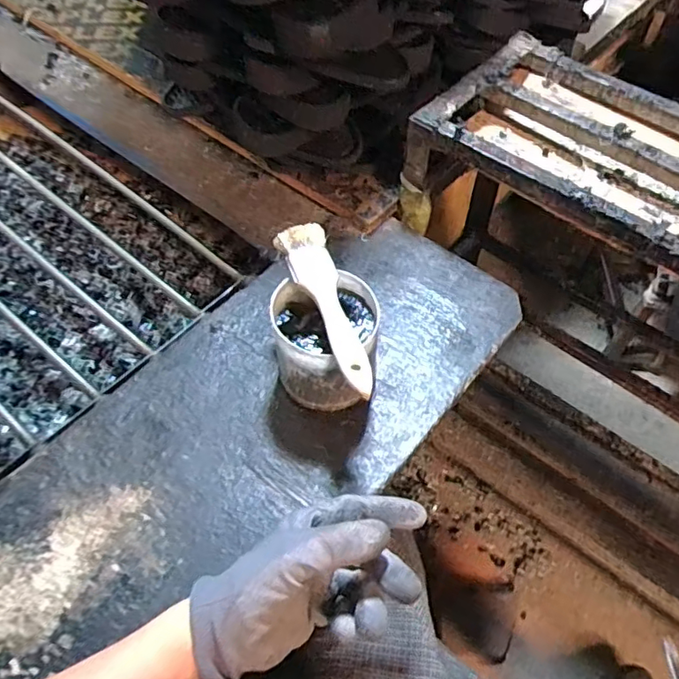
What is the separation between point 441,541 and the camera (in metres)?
1.134

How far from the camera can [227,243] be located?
79.4 centimetres

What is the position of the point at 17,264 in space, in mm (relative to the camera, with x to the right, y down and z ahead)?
(-410, -98, 745)

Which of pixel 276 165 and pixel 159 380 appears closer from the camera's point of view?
pixel 159 380

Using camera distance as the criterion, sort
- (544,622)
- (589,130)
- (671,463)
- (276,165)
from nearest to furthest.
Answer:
(589,130) < (276,165) < (544,622) < (671,463)

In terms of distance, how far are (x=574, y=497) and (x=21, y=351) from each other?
1084mm

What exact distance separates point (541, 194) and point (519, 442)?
0.642m

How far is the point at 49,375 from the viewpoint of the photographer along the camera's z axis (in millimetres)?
635

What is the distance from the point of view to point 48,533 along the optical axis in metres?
0.454

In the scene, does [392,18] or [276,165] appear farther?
[276,165]

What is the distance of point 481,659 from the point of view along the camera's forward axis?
39.81 inches

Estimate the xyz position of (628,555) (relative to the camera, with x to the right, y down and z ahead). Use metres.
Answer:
(0.597, 0.445, 1.119)

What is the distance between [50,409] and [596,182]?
622 millimetres

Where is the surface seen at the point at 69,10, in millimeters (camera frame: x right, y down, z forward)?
(-419, -515, 888)

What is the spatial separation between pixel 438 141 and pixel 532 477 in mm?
903

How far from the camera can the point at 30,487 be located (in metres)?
0.472

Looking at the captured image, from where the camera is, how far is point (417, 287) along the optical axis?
58.7 cm

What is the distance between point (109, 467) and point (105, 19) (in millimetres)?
738

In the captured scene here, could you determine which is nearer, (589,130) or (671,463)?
(589,130)

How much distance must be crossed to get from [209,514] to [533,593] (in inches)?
34.04

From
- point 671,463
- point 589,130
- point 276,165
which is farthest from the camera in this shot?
point 671,463

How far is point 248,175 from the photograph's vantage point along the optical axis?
0.709 metres

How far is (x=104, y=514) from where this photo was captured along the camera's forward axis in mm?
459
